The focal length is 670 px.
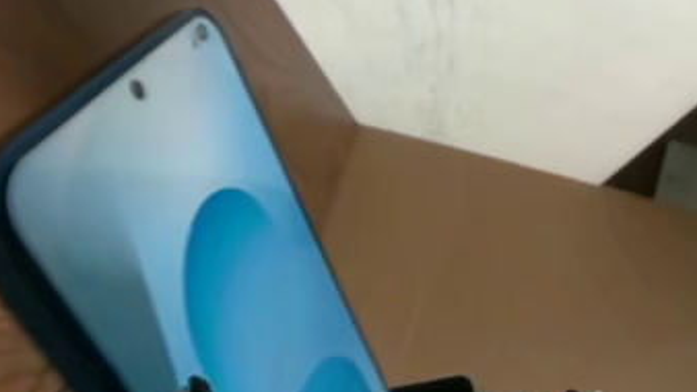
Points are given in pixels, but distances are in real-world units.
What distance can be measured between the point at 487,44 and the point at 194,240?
0.463 m

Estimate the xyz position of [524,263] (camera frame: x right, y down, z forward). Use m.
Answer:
(0.235, 0.089, 0.878)

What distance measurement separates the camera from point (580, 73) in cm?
54.3

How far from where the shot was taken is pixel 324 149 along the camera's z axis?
86.5 cm

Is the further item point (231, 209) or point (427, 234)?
point (427, 234)

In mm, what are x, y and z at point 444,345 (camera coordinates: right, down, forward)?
(129, 200, 888)

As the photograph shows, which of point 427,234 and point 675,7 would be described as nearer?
point 675,7

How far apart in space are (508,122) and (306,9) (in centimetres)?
28.0

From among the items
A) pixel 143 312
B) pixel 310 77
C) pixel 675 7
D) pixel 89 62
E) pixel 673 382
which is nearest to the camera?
pixel 143 312

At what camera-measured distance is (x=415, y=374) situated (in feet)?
2.922

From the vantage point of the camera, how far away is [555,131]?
72.0 centimetres

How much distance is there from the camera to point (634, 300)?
0.833m

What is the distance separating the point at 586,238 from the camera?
2.825 feet

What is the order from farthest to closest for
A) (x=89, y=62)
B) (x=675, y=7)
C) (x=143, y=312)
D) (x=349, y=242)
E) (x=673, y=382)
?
(x=349, y=242)
(x=673, y=382)
(x=675, y=7)
(x=89, y=62)
(x=143, y=312)

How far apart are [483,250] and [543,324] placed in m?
0.125

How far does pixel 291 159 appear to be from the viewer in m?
0.742

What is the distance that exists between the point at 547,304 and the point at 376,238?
248 mm

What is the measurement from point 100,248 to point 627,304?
33.35 inches

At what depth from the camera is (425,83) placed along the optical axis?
2.288 feet

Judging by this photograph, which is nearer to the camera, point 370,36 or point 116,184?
point 116,184

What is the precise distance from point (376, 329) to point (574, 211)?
309mm

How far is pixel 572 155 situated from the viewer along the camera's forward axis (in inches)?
31.62

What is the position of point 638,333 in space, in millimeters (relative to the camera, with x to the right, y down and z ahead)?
(369, 174, 826)
